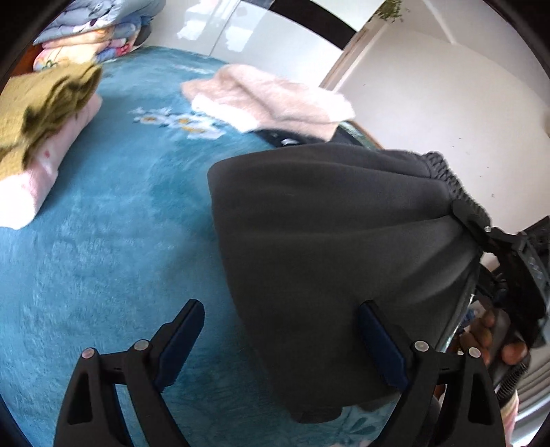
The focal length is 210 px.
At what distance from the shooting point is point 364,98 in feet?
7.857

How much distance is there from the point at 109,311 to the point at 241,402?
114 millimetres

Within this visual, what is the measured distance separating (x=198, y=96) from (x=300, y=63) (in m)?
1.680

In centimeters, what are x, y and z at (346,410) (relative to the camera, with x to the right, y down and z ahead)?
(6.4, 15.7, 14.1)

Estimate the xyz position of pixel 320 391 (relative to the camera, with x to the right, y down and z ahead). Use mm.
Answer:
(23, 79, 90)

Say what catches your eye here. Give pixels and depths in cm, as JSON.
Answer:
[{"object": "pink fluffy garment", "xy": [271, 100], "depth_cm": 31.7}, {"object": "blue blanket", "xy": [103, 240], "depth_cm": 13.5}, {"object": "dark grey fleece garment", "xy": [337, 233], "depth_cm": 13.0}]

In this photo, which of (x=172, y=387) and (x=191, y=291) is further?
(x=191, y=291)

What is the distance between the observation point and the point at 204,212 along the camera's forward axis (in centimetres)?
20.6

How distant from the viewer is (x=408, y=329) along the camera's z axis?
4.03 inches

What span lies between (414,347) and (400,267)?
0.219ft

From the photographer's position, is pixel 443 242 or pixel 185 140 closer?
pixel 443 242

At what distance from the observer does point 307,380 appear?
94mm

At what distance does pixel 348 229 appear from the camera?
0.131 metres

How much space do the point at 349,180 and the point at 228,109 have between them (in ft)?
1.091

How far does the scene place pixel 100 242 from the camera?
0.133m

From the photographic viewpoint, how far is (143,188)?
0.618ft

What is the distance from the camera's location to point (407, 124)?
192.0 cm

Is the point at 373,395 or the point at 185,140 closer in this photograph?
the point at 373,395
